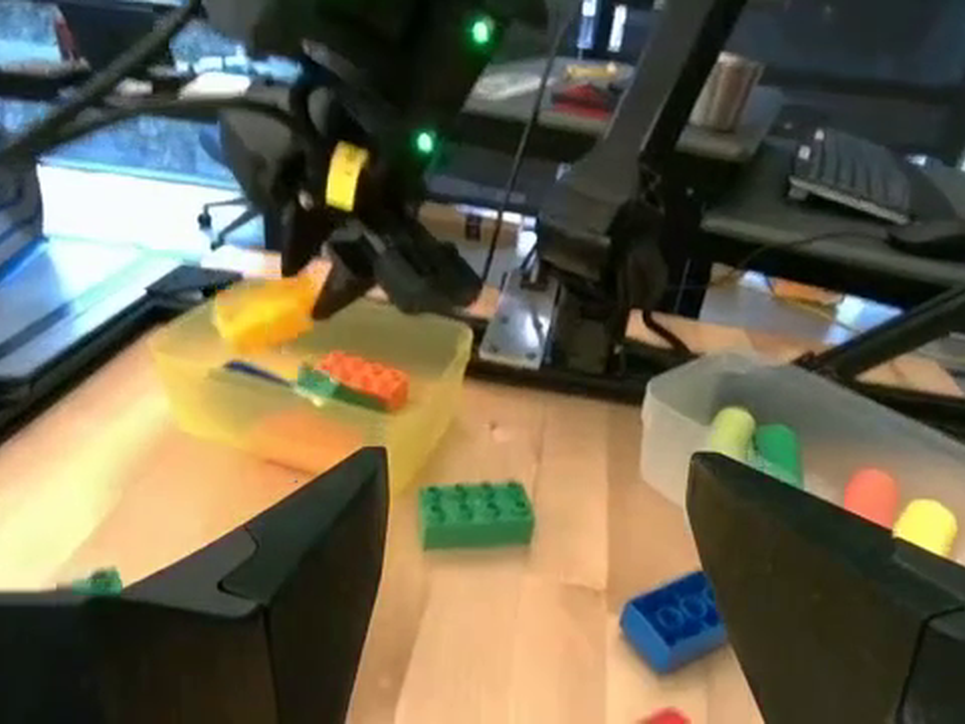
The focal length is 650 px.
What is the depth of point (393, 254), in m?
0.322
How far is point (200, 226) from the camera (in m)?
3.062
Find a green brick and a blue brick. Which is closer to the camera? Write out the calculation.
Green brick: pixel (473, 515), depth ~ 36.7 cm
Blue brick: pixel (670, 622), depth ~ 31.7 cm
Comparison: 31.7 < 36.7
Closer: blue brick
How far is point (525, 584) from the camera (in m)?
0.354
